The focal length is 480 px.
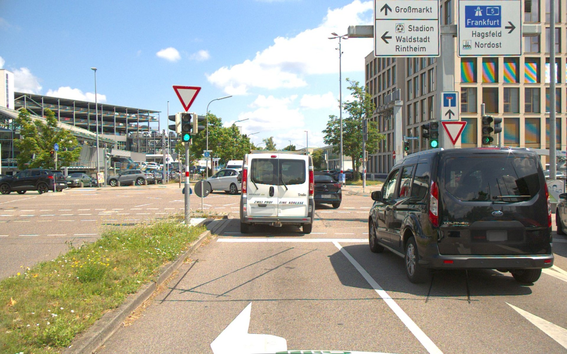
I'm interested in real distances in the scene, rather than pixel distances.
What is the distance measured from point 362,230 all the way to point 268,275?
6.16 metres

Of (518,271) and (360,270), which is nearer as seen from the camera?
(518,271)

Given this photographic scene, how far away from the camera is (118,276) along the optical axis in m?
6.29

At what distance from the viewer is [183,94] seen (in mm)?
13888

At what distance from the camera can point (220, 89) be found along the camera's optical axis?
14.1m

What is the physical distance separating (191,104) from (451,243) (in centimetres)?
990

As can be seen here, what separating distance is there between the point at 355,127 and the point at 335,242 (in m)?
47.8

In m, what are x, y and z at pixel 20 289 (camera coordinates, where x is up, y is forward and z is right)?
(-1.25, 5.41, -3.04)

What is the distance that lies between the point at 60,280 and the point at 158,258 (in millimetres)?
1734

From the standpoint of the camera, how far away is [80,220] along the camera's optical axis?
15.8 m

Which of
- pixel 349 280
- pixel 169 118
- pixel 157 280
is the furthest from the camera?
pixel 169 118

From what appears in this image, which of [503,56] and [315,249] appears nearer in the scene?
[315,249]

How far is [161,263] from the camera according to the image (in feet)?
23.1

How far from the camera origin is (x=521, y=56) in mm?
15126

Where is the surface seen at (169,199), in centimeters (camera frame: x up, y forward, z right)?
(-128, 2522, -628)

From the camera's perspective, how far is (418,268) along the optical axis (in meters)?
6.63

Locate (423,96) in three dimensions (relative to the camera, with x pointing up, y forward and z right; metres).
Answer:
(10.35, 66.34, 18.91)

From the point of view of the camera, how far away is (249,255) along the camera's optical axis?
8.82 metres

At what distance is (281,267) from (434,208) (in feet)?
8.91

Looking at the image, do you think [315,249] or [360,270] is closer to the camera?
[360,270]

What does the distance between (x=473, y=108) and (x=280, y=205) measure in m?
52.4

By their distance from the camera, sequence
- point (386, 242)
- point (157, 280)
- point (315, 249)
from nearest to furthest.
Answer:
point (157, 280) < point (386, 242) < point (315, 249)

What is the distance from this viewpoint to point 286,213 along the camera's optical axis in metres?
11.3
